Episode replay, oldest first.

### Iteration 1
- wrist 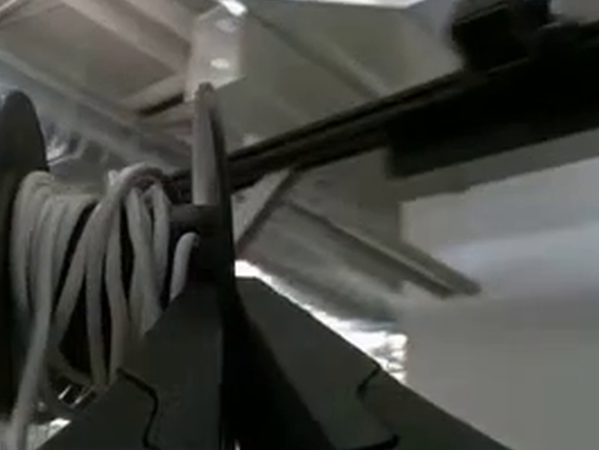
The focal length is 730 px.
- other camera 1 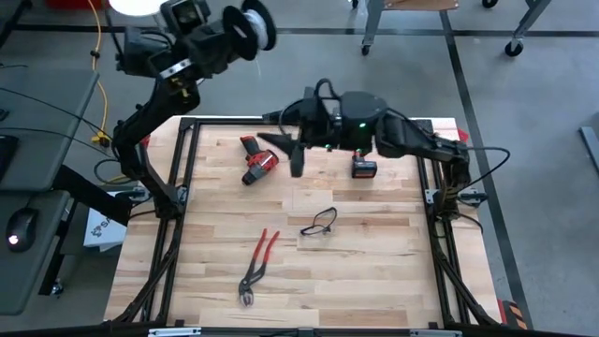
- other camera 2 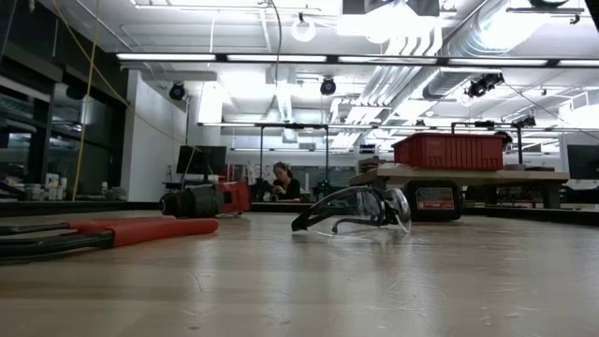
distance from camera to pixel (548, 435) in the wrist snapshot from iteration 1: 3.54 m.

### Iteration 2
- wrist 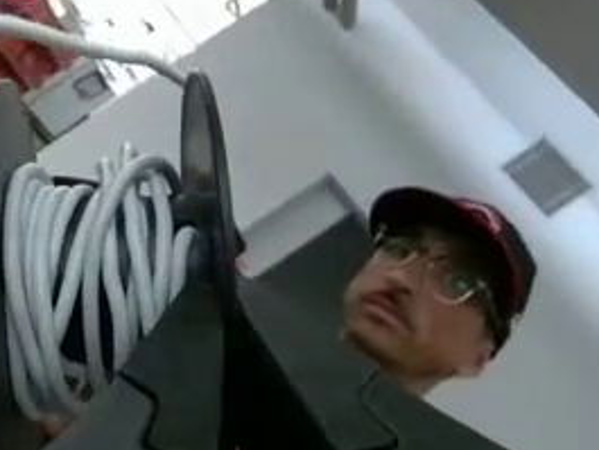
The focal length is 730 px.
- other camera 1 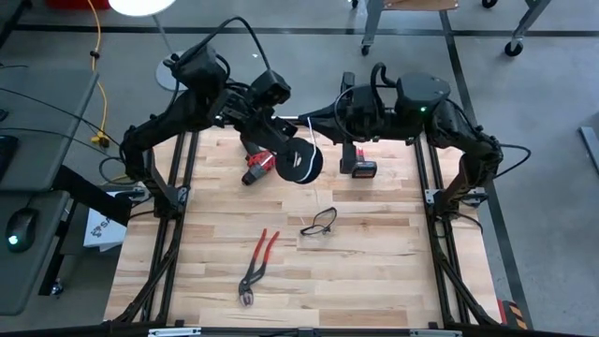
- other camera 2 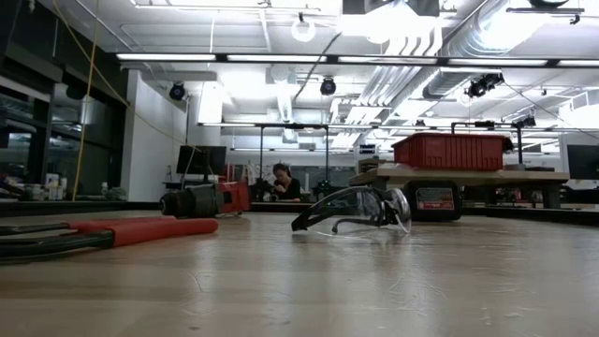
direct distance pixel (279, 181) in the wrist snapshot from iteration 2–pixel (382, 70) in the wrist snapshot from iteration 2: 0.75 m.
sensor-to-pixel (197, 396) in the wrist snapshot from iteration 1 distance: 0.07 m.
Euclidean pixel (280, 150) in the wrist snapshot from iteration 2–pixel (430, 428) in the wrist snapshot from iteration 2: 3.63 m.
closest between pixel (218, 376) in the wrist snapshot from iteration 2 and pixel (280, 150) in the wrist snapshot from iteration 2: Pixel (218, 376) in the wrist snapshot from iteration 2.
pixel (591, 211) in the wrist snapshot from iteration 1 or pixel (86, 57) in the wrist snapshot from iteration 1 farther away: Pixel (591, 211) in the wrist snapshot from iteration 1.
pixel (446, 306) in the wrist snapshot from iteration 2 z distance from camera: 0.84 m.
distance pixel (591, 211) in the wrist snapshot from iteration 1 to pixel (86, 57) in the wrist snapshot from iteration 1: 2.39 m.
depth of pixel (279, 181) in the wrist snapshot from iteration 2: 3.64 m.
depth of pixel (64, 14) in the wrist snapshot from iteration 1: 2.66 m.
